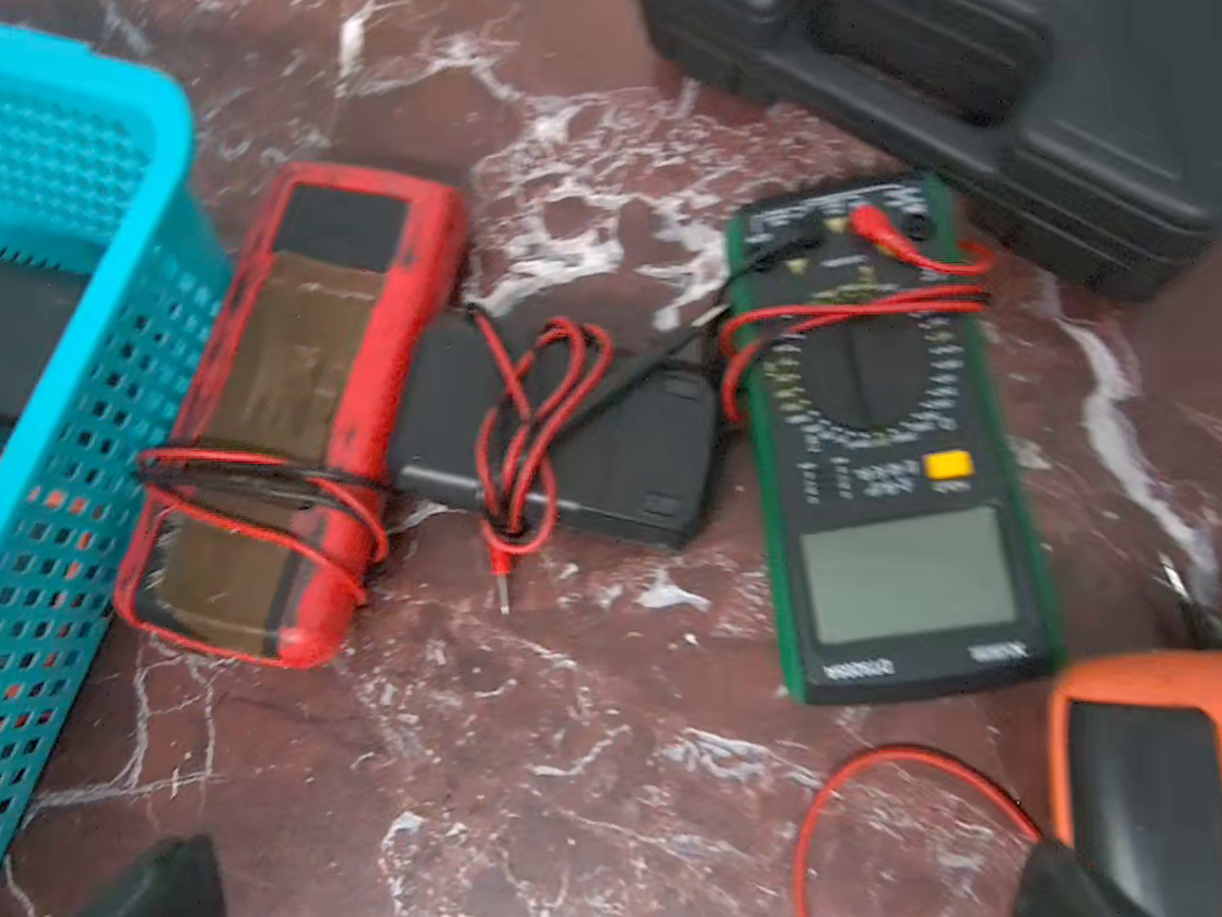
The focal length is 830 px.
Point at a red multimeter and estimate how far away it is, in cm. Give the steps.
Position in the image: (260, 536)
Edge pixels: (222, 656), (357, 168)
Span in pixels = √((357 − 222)² + (656 − 168)²) = 506 px
True span ≈ 18.6 cm
Distance from the camera = focal length × true span / span in pixels = 830 × 18.6 / 506 = 30.5 cm
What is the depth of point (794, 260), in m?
0.300
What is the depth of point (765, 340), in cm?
29.2
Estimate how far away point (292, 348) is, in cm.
32.3
